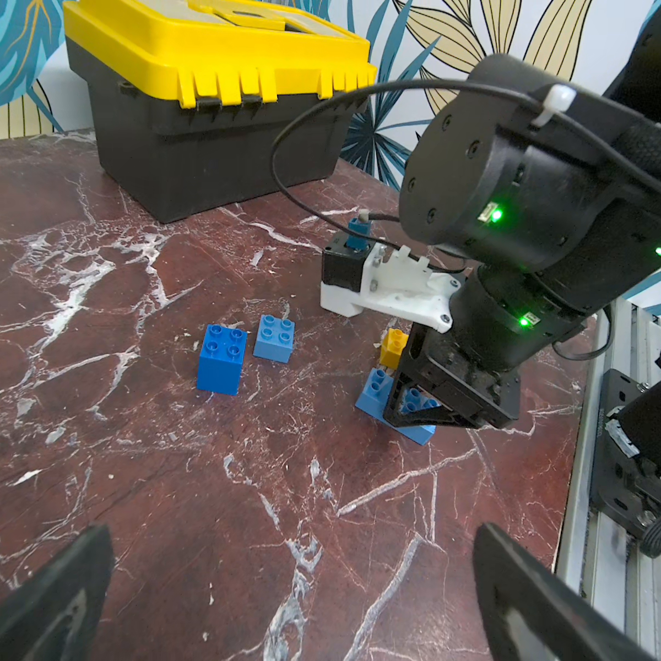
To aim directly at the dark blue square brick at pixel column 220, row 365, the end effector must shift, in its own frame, down.
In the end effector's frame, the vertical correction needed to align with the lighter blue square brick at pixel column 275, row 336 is 7 centimeters down.
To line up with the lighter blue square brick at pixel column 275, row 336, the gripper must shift left.
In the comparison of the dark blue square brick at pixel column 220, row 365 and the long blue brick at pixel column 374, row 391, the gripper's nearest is the dark blue square brick.
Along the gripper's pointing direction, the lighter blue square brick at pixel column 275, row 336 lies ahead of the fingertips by 23 centimeters.
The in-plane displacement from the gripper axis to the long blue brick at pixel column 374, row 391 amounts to 7 centimeters right and 10 centimeters down.
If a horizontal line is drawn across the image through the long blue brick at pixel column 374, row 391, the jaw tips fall below it.
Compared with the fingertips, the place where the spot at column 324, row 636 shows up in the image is lower.
